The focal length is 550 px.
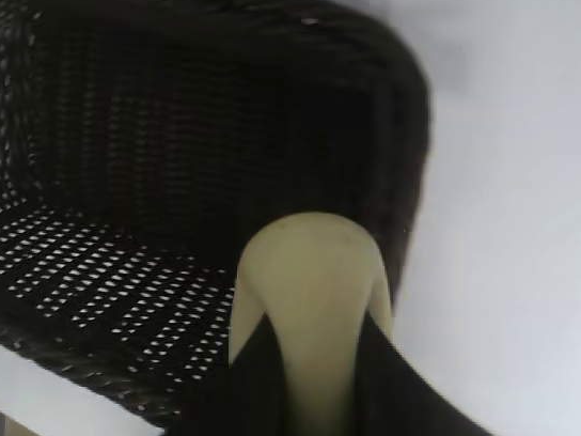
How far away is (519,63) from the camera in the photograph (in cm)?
25.5

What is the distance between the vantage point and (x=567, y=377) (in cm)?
27.8

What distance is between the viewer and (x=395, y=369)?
8.9cm

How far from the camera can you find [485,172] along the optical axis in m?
0.269

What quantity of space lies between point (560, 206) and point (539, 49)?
7.4 centimetres

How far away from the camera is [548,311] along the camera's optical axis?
274mm

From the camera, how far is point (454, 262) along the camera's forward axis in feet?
0.928

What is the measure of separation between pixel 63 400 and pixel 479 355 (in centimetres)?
30.6

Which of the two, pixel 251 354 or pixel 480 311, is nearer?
pixel 251 354

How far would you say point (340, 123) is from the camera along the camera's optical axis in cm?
29.0

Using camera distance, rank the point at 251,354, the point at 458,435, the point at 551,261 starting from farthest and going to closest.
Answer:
the point at 551,261, the point at 251,354, the point at 458,435

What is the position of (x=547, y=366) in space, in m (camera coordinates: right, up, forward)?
(0.130, -0.075, 0.280)

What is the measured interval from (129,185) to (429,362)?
20.5 cm

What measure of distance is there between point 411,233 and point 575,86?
103mm

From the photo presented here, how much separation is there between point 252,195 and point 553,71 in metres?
0.167

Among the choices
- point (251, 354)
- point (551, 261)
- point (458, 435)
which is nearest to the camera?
point (458, 435)

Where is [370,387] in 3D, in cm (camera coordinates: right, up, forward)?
(1.2, -2.5, 8.4)

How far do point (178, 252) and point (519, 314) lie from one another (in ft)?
0.644

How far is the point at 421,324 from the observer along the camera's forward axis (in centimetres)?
29.5

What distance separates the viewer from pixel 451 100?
0.268 m

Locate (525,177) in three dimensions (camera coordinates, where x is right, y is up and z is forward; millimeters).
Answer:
(114, 19, 264)

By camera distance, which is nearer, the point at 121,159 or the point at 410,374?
the point at 410,374

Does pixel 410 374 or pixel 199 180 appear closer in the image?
pixel 410 374
